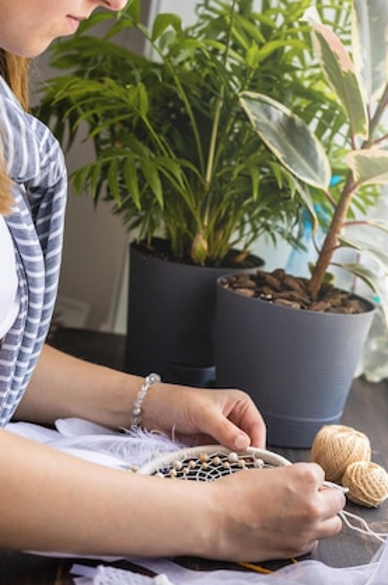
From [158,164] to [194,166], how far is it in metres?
0.07

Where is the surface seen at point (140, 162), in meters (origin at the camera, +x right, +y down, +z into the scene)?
(-0.07, -0.17, 1.45)

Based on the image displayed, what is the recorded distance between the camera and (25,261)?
1031 mm

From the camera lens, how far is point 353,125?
1.32 m

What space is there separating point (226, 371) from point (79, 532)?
0.57 m

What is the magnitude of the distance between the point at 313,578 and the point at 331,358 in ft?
1.52

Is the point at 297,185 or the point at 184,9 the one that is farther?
the point at 184,9

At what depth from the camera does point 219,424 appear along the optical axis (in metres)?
1.11

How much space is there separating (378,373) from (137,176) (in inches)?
19.3

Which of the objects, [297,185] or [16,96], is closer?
[16,96]

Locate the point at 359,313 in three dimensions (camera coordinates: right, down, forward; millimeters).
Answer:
(201, 25, 1334)

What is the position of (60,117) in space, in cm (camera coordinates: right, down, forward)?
(-19, -25, 152)

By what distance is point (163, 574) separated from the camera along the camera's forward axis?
0.85 m

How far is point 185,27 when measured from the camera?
1.77 meters

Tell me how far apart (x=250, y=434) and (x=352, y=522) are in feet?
0.47

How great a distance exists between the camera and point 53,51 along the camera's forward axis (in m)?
1.62

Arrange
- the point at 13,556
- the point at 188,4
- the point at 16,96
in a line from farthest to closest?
1. the point at 188,4
2. the point at 16,96
3. the point at 13,556

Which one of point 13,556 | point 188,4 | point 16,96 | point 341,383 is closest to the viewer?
point 13,556

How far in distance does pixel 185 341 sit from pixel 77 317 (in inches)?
21.4

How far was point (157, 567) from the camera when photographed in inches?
34.6

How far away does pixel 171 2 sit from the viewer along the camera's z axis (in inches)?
69.0

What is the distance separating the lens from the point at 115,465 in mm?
1062
